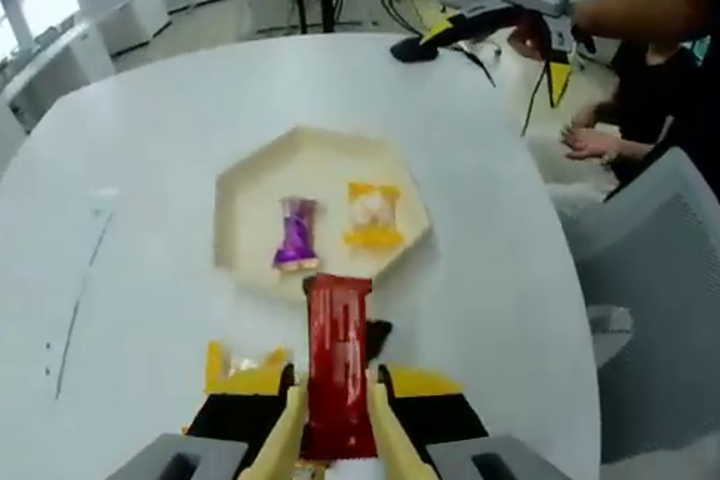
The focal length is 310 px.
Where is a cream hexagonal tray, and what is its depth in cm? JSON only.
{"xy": [239, 202], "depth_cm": 33.1}
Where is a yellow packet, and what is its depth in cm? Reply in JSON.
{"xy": [372, 215], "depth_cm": 29.3}
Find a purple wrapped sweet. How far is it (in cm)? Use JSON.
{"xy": [295, 231], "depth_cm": 28.2}
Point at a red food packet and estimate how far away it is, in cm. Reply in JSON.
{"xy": [337, 347], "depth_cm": 13.6}
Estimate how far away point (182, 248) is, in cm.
31.3
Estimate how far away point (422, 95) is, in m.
0.435
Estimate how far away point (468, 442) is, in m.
0.058
